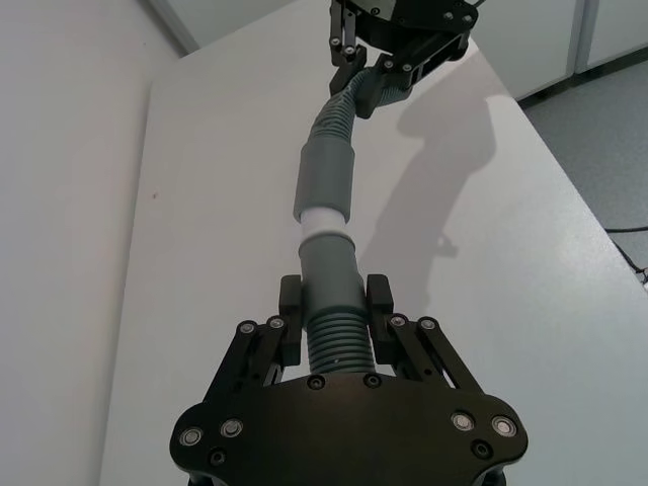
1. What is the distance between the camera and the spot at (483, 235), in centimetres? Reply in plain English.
The camera sees the spot at (483, 235) at a depth of 33.3 cm.
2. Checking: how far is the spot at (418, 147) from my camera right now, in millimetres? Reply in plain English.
From the viewpoint of this photo, the spot at (418, 147) is 403 mm away.
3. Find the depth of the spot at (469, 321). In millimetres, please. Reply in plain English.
Seen from the camera, the spot at (469, 321) lies at a depth of 310 mm.
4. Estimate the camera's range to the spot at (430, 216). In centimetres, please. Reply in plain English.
The z-distance from the camera to the spot at (430, 216) is 35.9 cm.
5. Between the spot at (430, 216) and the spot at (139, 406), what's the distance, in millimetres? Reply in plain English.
The 3D distance between the spot at (430, 216) and the spot at (139, 406) comes to 309 mm.
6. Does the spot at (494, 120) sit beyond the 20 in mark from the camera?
No
